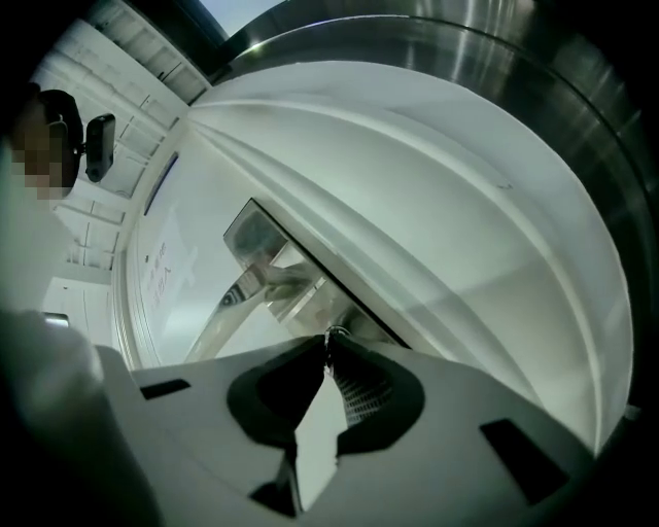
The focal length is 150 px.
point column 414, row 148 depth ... 82 mm
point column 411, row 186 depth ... 85 mm
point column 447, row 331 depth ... 78 mm
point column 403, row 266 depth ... 91 mm
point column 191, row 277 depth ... 214 mm
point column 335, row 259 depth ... 133 mm
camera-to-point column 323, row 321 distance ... 126 mm
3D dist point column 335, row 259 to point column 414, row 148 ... 103 mm
